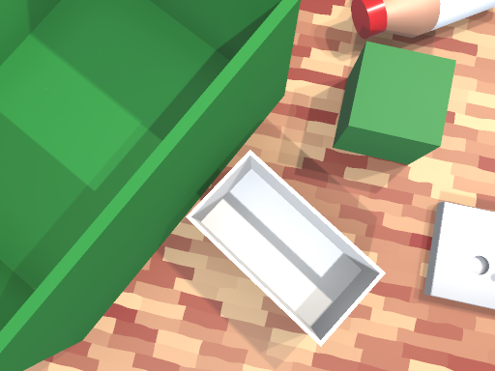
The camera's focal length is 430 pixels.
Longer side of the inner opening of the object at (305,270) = 10.8 cm
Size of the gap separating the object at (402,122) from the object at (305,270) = 5.1 cm
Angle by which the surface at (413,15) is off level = 59°
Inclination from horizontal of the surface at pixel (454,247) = 0°
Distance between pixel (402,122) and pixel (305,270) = 12.1 cm
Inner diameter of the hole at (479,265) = 1.3 cm
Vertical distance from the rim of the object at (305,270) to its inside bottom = 4.6 cm
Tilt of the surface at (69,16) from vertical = 90°
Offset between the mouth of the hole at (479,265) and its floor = 0.4 cm
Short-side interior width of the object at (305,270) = 5.4 cm
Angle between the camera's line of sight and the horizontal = 81°
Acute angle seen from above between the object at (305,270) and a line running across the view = 43°
